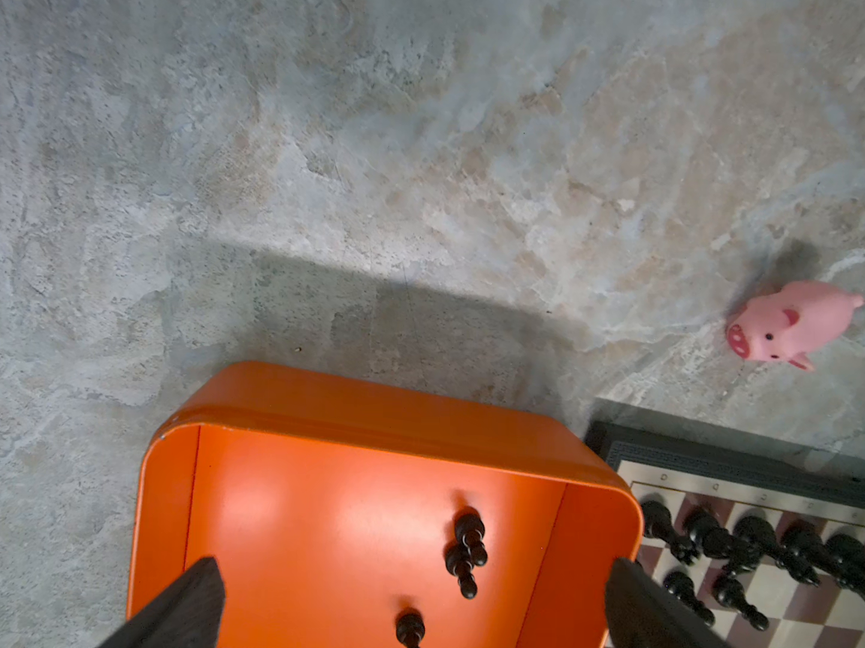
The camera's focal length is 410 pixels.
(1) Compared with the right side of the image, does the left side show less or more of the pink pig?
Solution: less
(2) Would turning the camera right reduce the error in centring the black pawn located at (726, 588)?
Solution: yes
